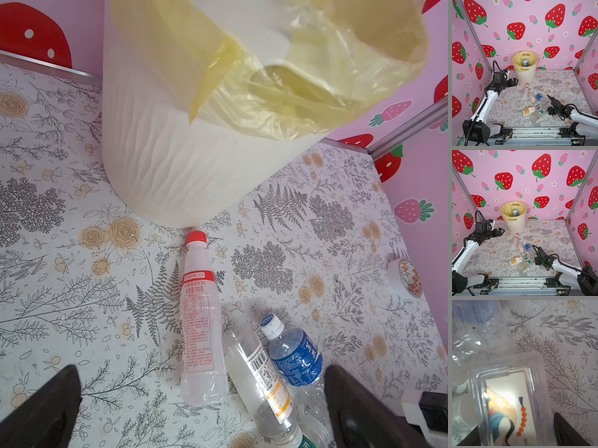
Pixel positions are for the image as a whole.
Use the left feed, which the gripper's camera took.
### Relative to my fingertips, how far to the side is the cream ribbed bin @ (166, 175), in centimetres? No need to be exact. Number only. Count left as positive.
4

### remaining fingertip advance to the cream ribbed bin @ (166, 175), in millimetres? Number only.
199

